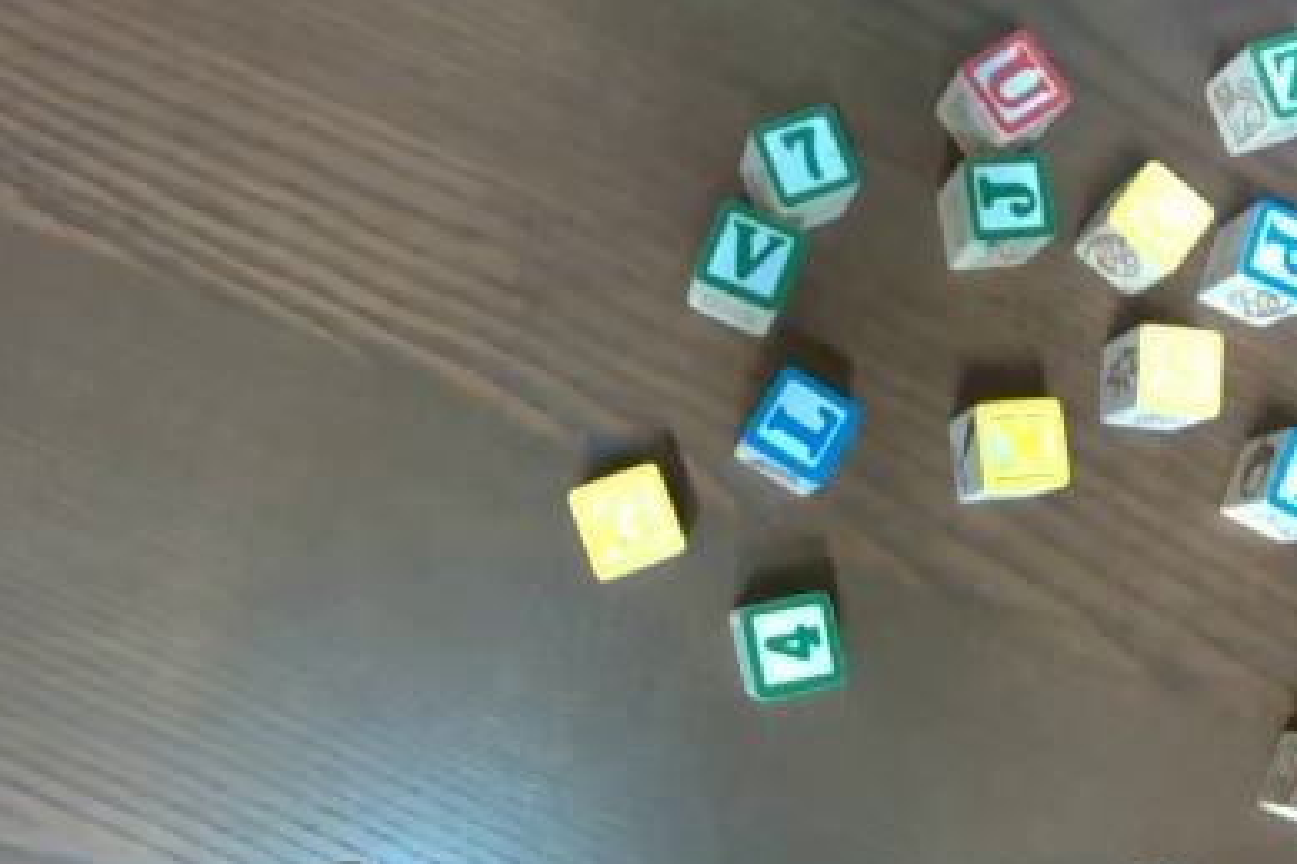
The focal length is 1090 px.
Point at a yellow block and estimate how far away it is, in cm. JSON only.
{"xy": [1158, 215], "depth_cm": 37.5}
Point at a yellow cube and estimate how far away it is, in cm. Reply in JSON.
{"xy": [625, 515], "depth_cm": 34.6}
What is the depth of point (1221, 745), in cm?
39.6
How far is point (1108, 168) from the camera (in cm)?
40.7
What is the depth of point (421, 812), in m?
0.36
